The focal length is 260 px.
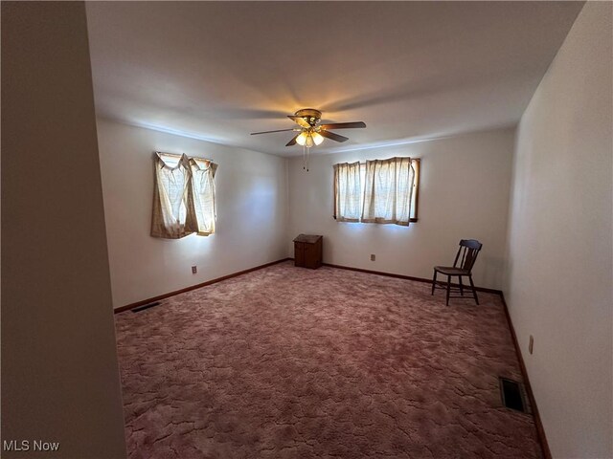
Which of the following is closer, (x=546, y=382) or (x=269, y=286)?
(x=546, y=382)

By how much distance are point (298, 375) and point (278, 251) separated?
370 centimetres

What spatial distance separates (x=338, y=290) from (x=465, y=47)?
125 inches

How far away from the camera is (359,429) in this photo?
5.16 ft

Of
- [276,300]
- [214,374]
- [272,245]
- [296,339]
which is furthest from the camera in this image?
[272,245]

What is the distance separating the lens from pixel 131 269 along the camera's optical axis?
3291 mm

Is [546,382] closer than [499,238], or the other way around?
[546,382]

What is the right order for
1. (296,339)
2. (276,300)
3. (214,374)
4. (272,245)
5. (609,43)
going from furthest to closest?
1. (272,245)
2. (276,300)
3. (296,339)
4. (214,374)
5. (609,43)

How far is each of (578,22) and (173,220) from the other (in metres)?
4.04

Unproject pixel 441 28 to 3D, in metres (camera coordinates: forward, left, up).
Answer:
(1.41, -0.73, 1.09)

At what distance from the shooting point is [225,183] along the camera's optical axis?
14.4 feet

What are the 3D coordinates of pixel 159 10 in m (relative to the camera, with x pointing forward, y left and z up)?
(1.27, 0.72, 1.07)

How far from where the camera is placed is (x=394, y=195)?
4.33 m

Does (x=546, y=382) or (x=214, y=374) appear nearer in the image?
(x=546, y=382)

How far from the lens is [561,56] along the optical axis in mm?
1557

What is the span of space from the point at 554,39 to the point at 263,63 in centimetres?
174

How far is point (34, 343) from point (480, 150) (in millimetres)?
4603

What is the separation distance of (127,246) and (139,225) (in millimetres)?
292

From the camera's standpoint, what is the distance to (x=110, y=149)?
9.94ft

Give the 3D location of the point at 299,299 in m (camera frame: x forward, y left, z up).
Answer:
(3.59, 0.10, -0.97)

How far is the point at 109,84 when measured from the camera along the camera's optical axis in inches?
81.0

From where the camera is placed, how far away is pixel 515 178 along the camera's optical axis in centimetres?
307

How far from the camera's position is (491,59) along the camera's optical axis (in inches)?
68.1
